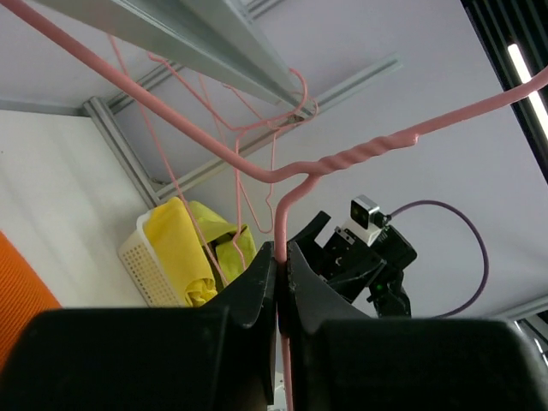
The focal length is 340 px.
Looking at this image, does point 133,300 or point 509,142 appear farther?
point 509,142

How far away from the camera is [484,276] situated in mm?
891

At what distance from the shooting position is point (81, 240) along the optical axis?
2.133ft

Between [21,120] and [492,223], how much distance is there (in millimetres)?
1112

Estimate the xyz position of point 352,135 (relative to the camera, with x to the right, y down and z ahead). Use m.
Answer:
(0.191, -0.182, 0.863)

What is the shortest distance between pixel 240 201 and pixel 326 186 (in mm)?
241

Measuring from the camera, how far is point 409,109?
83.5 centimetres

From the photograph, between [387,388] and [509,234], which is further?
[509,234]

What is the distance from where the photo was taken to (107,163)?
0.835m

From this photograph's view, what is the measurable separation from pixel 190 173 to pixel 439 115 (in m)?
0.652

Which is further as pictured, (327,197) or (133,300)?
(327,197)

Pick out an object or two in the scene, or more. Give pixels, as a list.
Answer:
- orange cloth [19, 295]

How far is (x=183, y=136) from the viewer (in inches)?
36.85

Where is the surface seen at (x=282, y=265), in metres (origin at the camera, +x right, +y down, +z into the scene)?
(0.001, 0.021, 0.116)

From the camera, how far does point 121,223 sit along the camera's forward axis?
779 millimetres

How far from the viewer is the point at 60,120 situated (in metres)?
0.754

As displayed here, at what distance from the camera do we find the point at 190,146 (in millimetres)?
939

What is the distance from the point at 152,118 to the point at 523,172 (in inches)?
39.01
